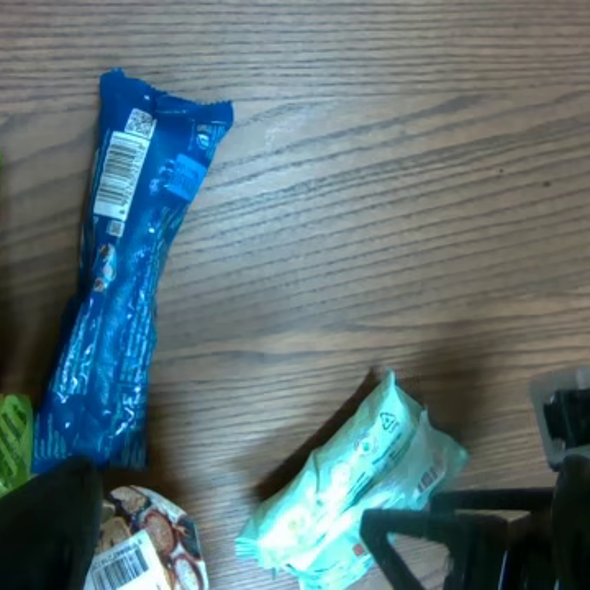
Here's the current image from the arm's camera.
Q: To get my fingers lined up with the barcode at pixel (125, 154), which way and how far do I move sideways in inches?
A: left: 3 inches
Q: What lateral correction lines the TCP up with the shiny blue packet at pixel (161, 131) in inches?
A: left: 3 inches
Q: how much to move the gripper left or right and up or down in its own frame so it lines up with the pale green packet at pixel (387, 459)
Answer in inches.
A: right: 1 inch / down: 5 inches
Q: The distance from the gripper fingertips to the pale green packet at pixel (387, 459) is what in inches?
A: approximately 8 inches
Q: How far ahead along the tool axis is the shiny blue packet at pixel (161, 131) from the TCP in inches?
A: approximately 7 inches
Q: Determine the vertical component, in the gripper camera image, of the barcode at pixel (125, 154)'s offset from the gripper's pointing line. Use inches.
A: up: 1 inch
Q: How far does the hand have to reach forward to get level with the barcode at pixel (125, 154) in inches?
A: approximately 6 inches
